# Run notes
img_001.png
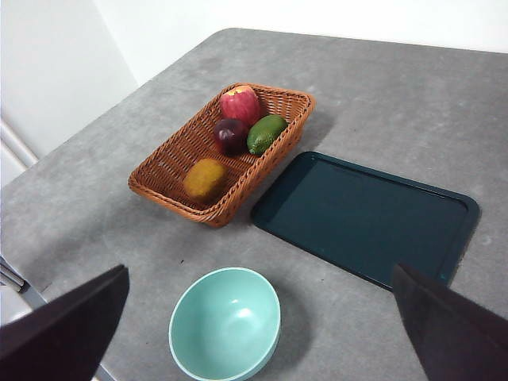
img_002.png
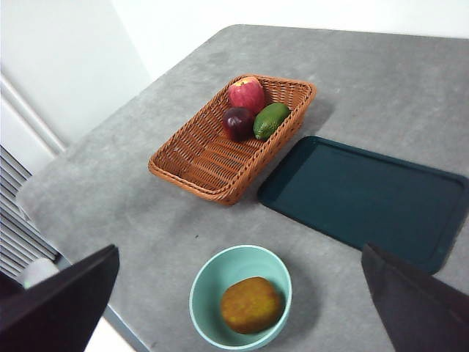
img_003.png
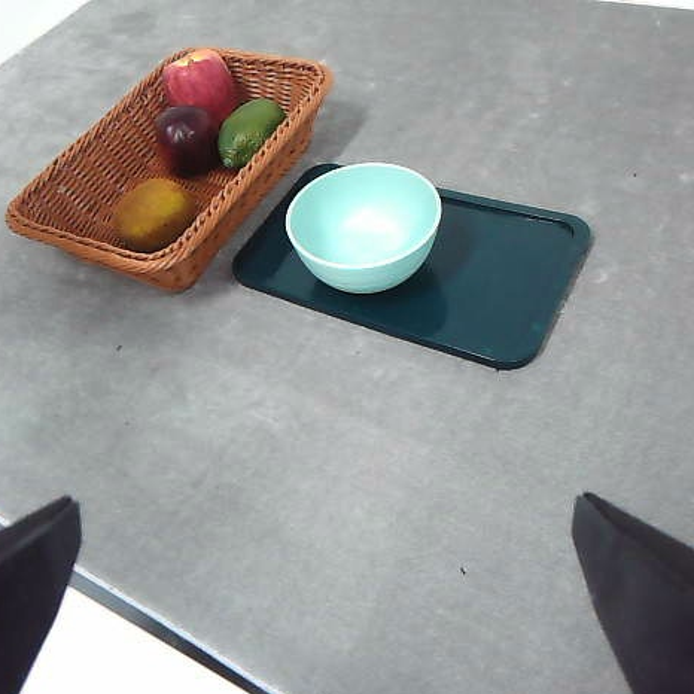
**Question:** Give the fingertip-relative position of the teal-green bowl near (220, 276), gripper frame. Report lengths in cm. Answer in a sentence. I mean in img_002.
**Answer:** The move is 2.6 cm to the left, 20.2 cm down and 24.3 cm forward.

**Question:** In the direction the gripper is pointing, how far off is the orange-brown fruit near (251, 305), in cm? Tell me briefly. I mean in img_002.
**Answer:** 19.3 cm more.

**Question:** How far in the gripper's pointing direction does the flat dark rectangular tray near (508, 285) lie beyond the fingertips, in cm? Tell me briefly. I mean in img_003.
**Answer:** The flat dark rectangular tray near (508, 285) is 40.4 cm ahead.

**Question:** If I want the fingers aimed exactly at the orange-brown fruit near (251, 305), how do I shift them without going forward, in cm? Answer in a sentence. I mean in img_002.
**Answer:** The move is 1.2 cm to the right and 20.2 cm down.

